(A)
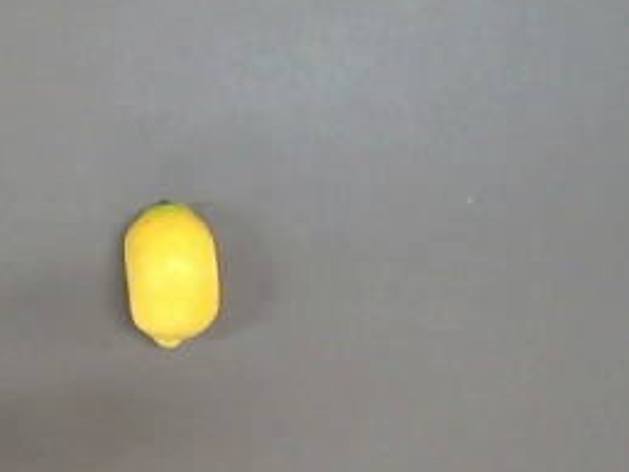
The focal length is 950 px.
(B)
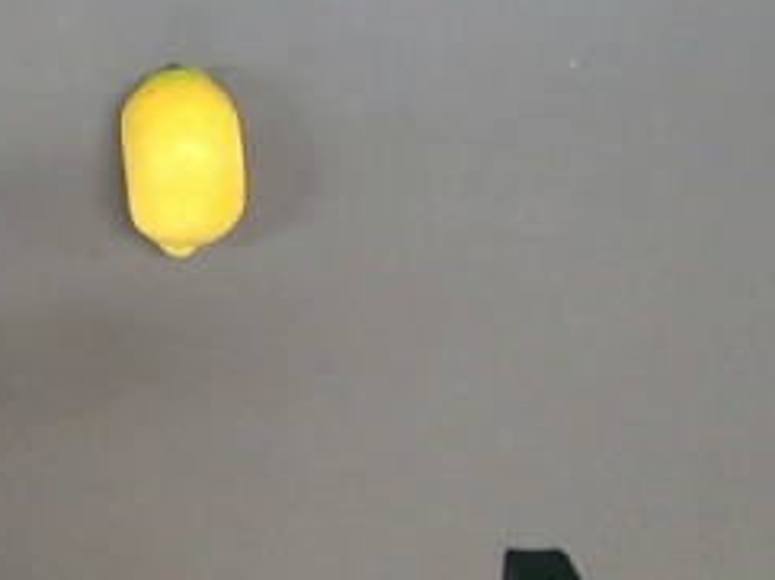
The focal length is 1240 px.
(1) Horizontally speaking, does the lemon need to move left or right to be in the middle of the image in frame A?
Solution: right
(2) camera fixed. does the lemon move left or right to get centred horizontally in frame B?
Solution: right
